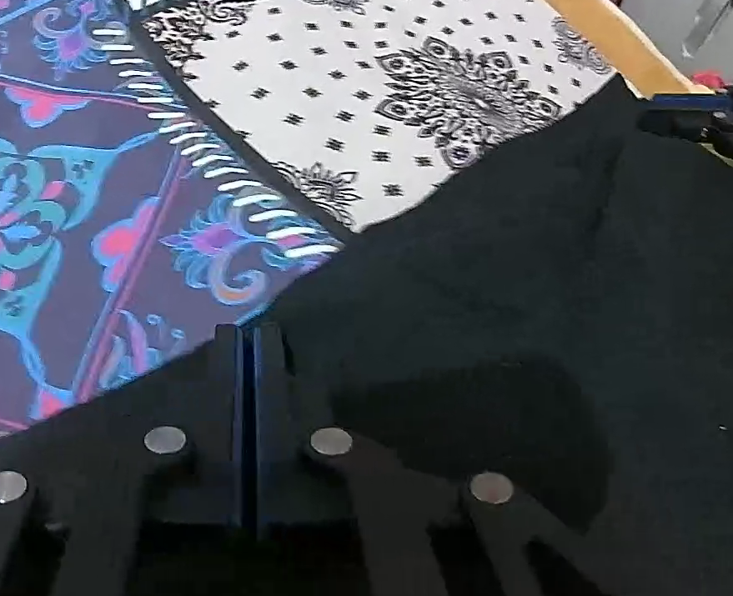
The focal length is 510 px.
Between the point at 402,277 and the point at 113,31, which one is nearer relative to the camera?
the point at 402,277

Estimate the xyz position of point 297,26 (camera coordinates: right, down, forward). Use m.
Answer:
(-0.030, -0.132, 0.224)

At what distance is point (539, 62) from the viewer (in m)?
0.258

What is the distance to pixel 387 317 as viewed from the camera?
134mm

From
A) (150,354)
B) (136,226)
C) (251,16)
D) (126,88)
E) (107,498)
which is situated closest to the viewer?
(107,498)

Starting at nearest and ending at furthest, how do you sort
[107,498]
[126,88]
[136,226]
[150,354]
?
[107,498]
[150,354]
[136,226]
[126,88]

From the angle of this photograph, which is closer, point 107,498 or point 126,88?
point 107,498

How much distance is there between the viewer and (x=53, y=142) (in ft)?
0.582

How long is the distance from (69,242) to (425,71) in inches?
6.96

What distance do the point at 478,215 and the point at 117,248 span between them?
12.1cm

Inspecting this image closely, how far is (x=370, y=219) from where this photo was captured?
172mm

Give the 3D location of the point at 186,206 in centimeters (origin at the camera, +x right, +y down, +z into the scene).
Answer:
(-6.3, -3.2, 17.0)

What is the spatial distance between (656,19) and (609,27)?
2.330 feet

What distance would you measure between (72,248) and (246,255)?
66 millimetres

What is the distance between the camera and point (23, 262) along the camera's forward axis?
0.508ft

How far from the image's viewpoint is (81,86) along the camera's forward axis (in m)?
0.189

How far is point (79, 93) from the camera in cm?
18.7

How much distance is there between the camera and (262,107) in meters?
0.199

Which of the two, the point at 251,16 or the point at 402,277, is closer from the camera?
the point at 402,277

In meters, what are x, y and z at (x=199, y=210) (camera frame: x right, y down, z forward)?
(-0.057, -0.030, 0.168)

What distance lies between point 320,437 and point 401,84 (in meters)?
0.184

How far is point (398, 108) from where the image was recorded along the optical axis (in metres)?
0.209

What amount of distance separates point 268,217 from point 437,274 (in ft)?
0.196
